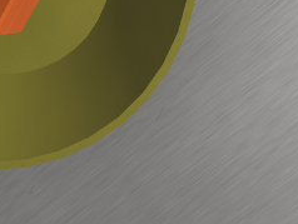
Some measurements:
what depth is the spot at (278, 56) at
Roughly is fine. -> 19 centimeters
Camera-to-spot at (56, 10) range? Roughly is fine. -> 19 centimeters
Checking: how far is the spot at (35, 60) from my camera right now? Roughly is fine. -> 19 centimeters
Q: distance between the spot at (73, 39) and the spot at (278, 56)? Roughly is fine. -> 8 centimeters
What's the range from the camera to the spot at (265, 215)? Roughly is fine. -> 20 centimeters
